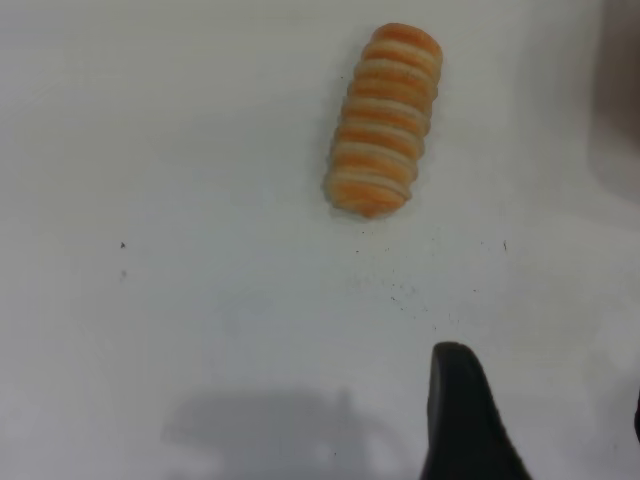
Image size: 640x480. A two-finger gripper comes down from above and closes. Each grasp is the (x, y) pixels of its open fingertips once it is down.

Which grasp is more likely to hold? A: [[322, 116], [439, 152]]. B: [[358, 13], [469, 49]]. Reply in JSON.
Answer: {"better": "A", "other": "slips"}

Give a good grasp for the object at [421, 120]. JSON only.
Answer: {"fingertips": [[326, 110], [440, 142]]}

